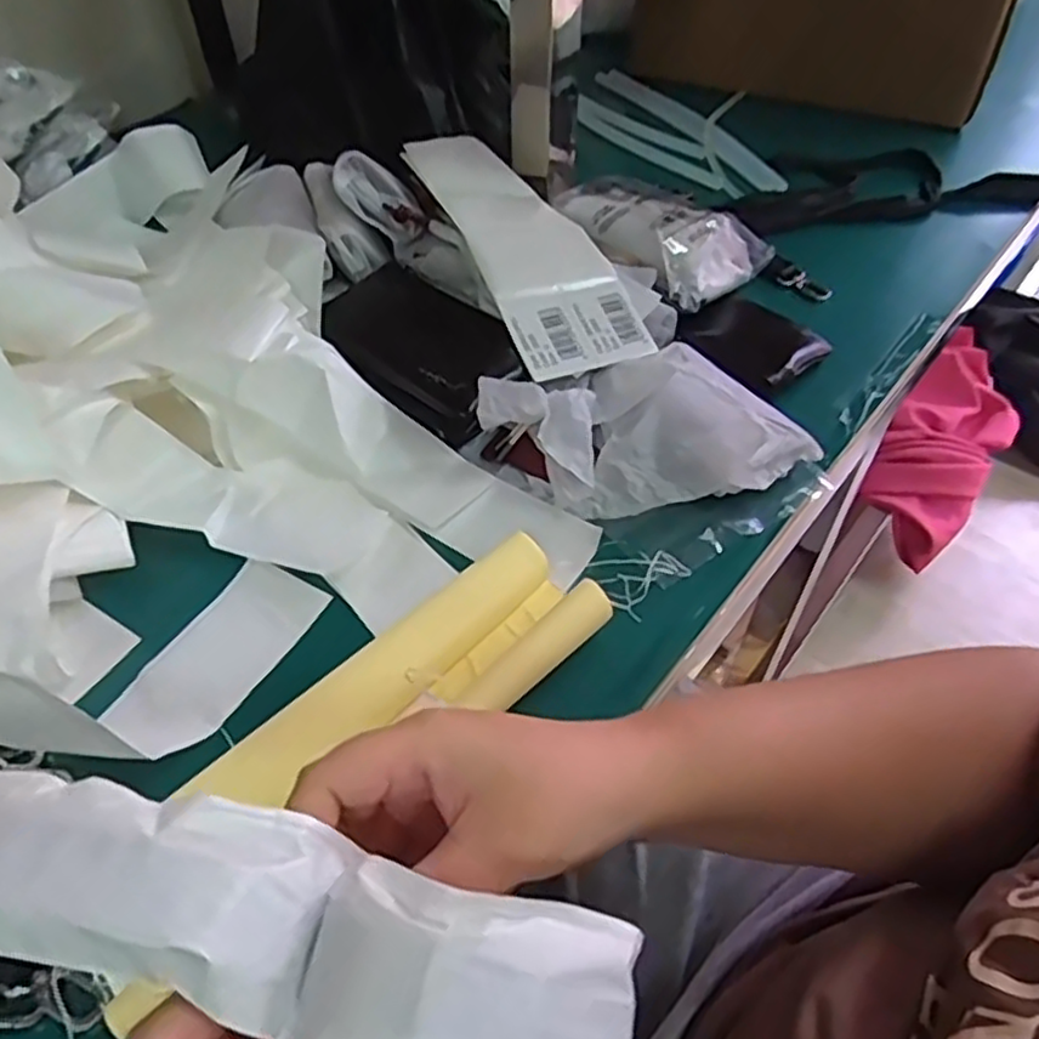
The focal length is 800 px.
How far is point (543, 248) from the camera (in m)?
0.557
